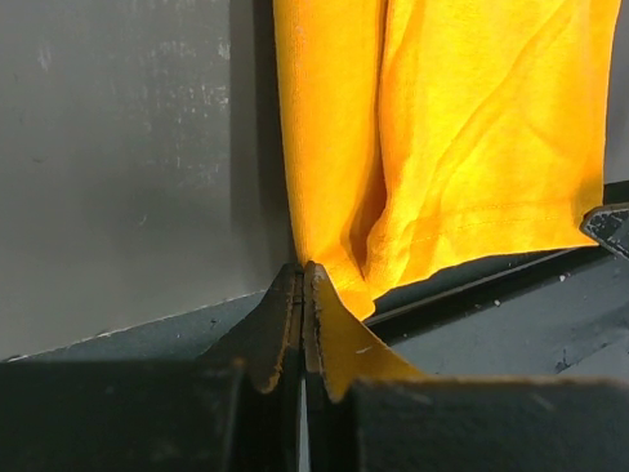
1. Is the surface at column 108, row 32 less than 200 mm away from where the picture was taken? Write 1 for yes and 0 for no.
1
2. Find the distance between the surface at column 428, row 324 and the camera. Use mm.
I'd estimate 231 mm.
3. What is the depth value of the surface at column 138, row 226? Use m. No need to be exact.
Looks like 0.14 m.
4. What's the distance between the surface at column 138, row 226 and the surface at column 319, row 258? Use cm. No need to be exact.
I'd say 5 cm.
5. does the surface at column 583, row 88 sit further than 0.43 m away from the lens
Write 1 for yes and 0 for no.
0
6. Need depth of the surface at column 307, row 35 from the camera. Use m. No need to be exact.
Looks like 0.13 m.
